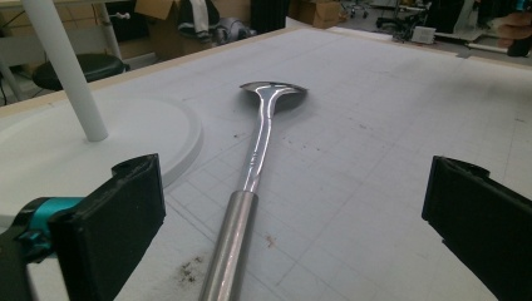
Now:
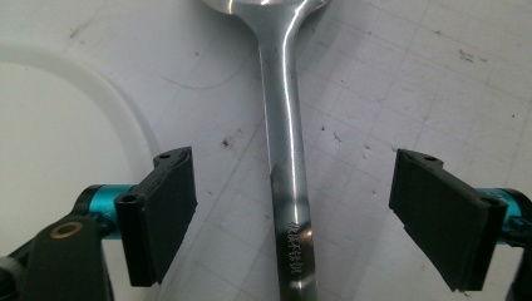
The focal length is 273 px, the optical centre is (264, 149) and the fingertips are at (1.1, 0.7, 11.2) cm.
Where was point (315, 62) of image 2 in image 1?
[288, 119]
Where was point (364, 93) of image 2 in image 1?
[308, 131]
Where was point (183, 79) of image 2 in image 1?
[224, 116]
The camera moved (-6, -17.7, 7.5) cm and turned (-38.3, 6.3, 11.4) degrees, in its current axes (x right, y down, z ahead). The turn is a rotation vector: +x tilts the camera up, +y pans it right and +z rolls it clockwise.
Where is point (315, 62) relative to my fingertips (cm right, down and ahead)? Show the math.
In image 1: (288, 119)
Lens distortion: small
With the camera's turn undone = (288, 119) rotated by (38.3, -6.3, -11.4) degrees = (228, -121)
Parallax in y = -121 − 62 = -183 px
Pixels from centre = -121 − 149 = -270 px
Depth = (focal length × move down − pixels from centre × move ahead) ÷ parallax = (273 × (-17.7) − (-270) × 7.5) ÷ (-183) = (-4832.1 − (-2025)) ÷ (-183) = -2807.1 ÷ (-183) = 15.3 cm
Right of the camera = (x − centre x) × depth ÷ focal length = (315 − 264) × 15.3 ÷ 273 = 2.9 cm
Down from the camera = (y − centre y) × depth ÷ focal length = (62 − 149) × 15.3 ÷ 273 = -4.9 cm
From the fingertips = (right, down, depth) − fingertips = (2.9, -4.9, 15.3) − (1.1, 0.7, 11.2) = (1.8, -5.6, 4.1) cm
Between the fingers? no
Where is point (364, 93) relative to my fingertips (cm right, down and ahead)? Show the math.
In image 1: (308, 131)
Lens distortion: small
With the camera's turn undone = (308, 131) rotated by (38.3, -6.3, -11.4) degrees = (258, -104)
Parallax in y = -104 − 93 = -197 px
Pixels from centre = -104 − 149 = -253 px
Depth = (focal length × move down − pixels from centre × move ahead) ÷ parallax = (273 × (-17.7) − (-253) × 7.5) ÷ (-197) = (-4832.1 − (-1897.5)) ÷ (-197) = -2934.6 ÷ (-197) = 14.9 cm
Right of the camera = (x − centre x) × depth ÷ focal length = (364 − 264) × 14.9 ÷ 273 = 5.5 cm
Down from the camera = (y − centre y) × depth ÷ focal length = (93 − 149) × 14.9 ÷ 273 = -3.1 cm
From the fingertips = (right, down, depth) − fingertips = (5.5, -3.1, 14.9) − (1.1, 0.7, 11.2) = (4.4, -3.8, 3.7) cm
Between the fingers? no
